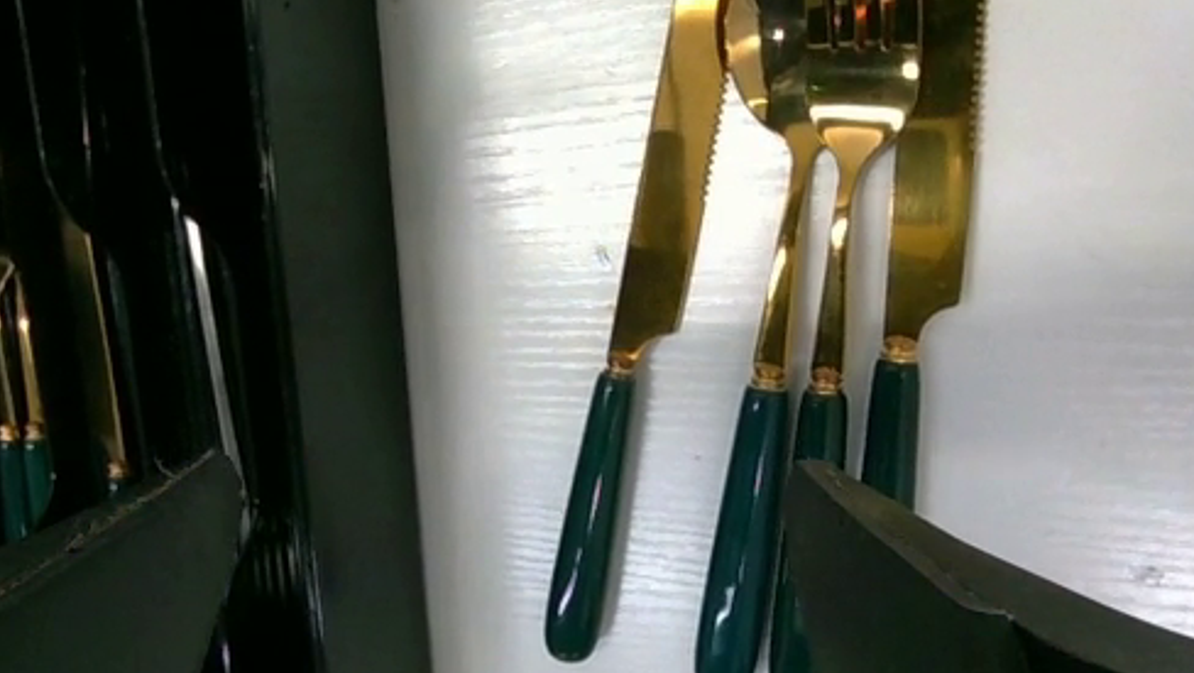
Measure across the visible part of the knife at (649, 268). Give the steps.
Real span ≈ 1.5 cm
Endpoints: (625, 263), (687, 276)
Apparent span = sqrt((687 - 625)^2 + (276 - 263)^2) = 63 px
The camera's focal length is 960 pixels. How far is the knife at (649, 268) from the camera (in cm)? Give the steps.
Depth = focal length * real span / apparent span = 960 * 1.5 / 63 = 22.9 cm
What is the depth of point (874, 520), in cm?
11.4
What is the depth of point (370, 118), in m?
0.251
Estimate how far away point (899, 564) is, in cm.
10.2
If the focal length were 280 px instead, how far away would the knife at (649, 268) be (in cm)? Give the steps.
Depth = focal length * real span / apparent span = 280 * 1.5 / 63 = 6.7 cm
